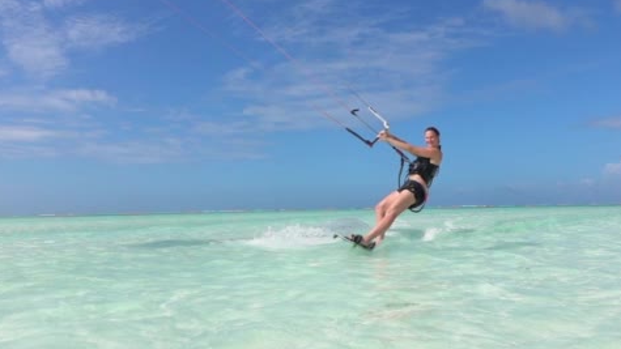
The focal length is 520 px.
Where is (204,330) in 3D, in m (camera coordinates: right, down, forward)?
(-0.84, 1.23, 4.19)

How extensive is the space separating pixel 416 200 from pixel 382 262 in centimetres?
225

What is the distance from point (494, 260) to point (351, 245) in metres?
3.42

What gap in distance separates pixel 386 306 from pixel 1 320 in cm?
338

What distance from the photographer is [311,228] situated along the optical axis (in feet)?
48.5

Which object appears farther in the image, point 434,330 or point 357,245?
point 357,245

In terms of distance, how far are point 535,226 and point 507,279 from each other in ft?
36.5

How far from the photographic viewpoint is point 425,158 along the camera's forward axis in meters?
9.81

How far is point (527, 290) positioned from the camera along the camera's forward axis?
17.7 ft

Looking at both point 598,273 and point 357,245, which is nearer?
point 598,273

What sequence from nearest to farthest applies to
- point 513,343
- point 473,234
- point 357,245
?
1. point 513,343
2. point 357,245
3. point 473,234

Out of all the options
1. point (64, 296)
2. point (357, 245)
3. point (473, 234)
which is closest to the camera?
point (64, 296)

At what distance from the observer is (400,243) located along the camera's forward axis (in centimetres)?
1068

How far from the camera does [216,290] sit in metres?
5.90

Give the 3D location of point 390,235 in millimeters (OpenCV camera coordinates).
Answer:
(1905, 1468, 12385)

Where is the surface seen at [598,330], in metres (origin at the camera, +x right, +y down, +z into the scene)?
(2.18, 1.18, 3.91)

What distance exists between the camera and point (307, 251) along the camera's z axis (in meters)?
9.66

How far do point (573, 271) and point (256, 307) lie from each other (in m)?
4.23

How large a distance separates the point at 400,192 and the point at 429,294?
4605 millimetres

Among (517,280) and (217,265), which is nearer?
(517,280)

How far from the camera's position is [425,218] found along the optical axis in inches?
951

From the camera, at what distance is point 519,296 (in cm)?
515

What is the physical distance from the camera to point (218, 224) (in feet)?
84.4
